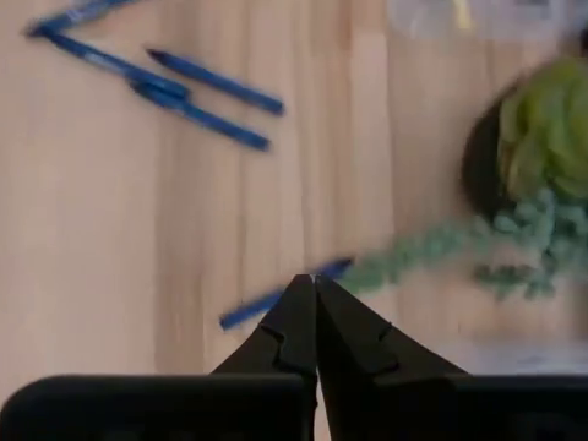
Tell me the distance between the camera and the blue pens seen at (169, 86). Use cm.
22.9 centimetres
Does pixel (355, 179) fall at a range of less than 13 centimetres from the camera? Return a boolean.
false
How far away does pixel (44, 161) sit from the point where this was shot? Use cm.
22.2 centimetres
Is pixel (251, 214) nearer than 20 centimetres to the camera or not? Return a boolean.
false
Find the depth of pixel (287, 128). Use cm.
24.1 centimetres
